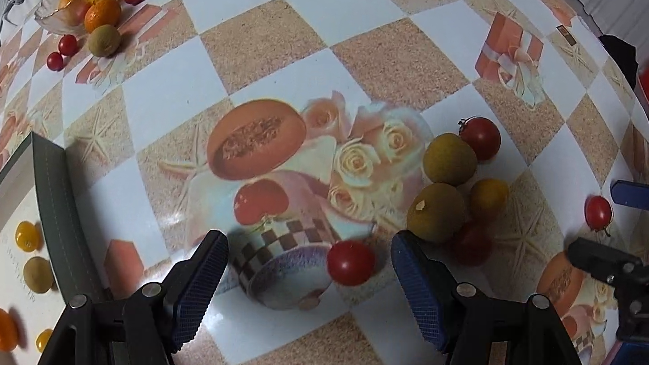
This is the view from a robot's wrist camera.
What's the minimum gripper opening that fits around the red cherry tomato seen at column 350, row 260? around 2.0 centimeters
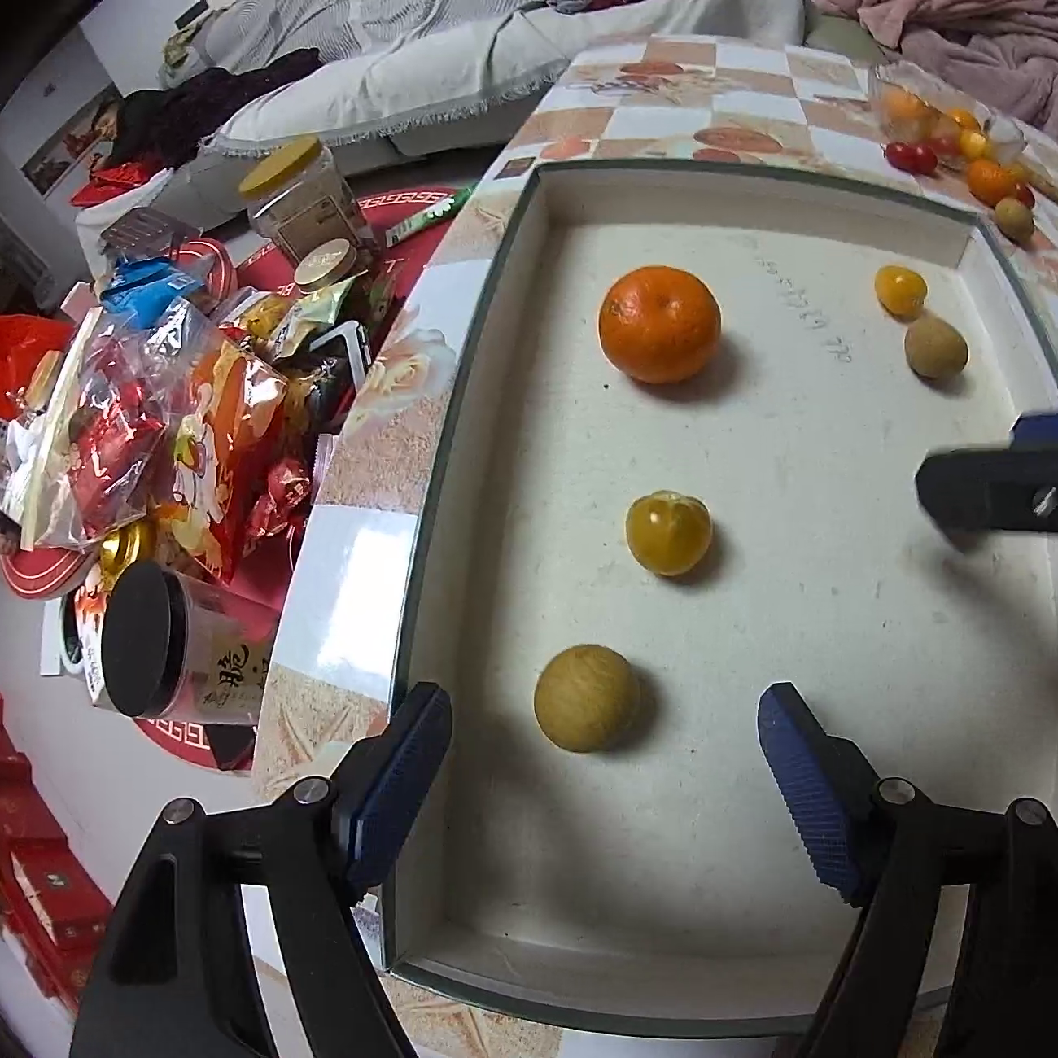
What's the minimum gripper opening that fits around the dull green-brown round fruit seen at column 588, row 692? around 2.7 centimeters
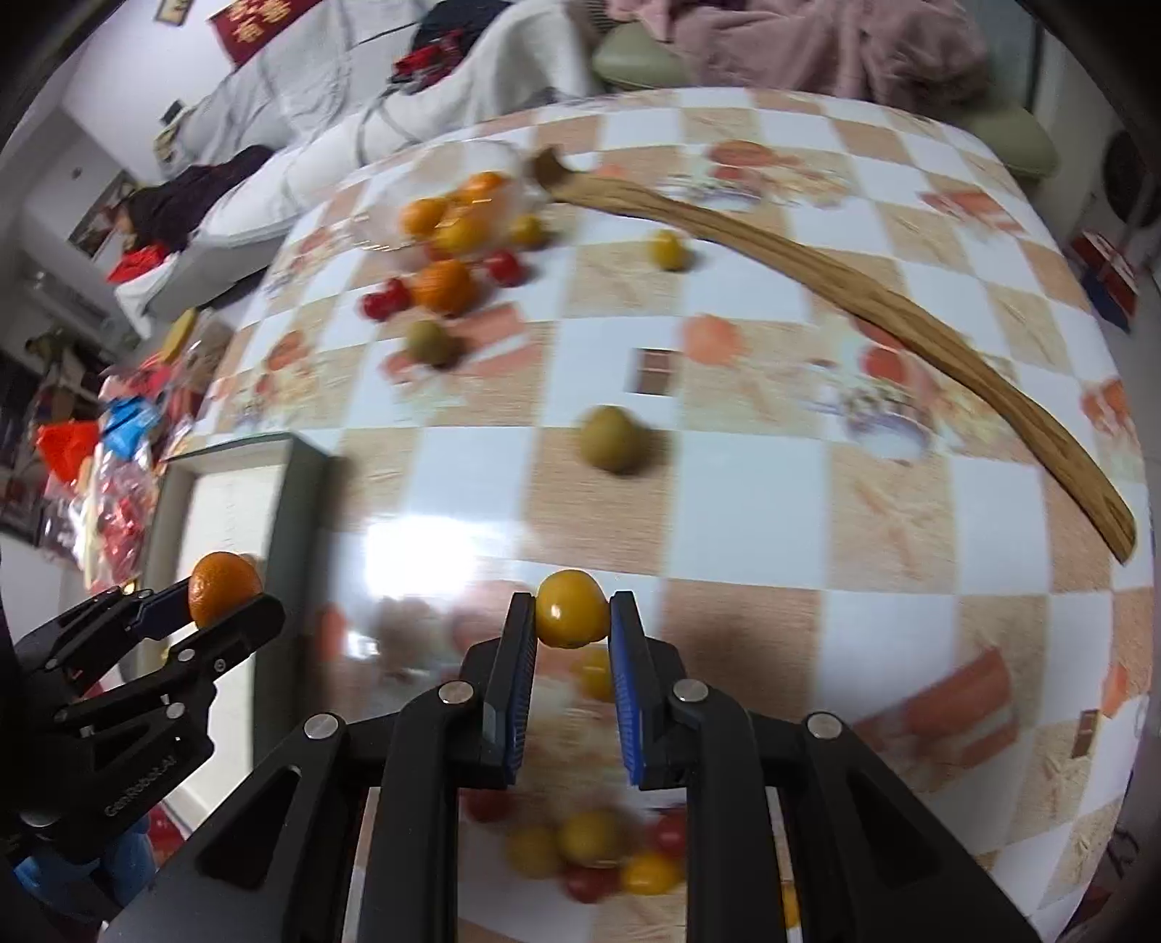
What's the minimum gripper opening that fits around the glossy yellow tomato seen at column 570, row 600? around 1.9 centimeters
